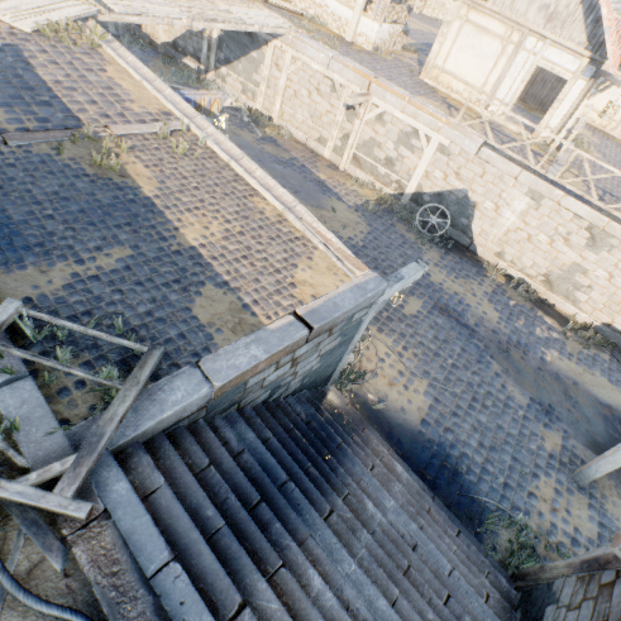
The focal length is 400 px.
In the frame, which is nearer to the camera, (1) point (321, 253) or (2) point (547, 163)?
(1) point (321, 253)

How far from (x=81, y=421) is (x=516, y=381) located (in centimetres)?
975

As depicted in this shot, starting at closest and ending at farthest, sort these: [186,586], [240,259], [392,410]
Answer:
[186,586], [240,259], [392,410]

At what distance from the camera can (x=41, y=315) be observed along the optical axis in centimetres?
413

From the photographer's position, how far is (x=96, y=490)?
3.43m

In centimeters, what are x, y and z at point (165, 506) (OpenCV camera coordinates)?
(-119, 161, 367)

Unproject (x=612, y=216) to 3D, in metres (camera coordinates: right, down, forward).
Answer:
(8.96, -2.78, 11.00)

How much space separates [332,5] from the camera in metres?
15.7

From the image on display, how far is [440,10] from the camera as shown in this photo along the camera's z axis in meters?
28.6

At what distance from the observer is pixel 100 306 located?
4587 millimetres

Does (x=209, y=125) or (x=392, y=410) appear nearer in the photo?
(x=209, y=125)

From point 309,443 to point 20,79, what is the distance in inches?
303

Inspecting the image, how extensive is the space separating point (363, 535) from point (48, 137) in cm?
706

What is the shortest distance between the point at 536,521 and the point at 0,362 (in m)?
8.92

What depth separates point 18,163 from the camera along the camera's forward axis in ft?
18.7

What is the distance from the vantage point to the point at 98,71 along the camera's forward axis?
7.96m

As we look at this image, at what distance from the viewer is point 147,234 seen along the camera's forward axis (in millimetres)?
5472

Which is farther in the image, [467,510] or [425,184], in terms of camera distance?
[425,184]

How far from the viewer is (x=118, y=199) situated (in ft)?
18.9

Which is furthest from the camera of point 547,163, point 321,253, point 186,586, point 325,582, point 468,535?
point 547,163

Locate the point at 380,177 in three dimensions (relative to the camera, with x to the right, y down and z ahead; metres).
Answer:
(2.63, -5.00, 14.54)

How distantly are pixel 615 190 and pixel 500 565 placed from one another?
12683 millimetres

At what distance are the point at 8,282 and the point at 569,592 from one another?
7.72 metres
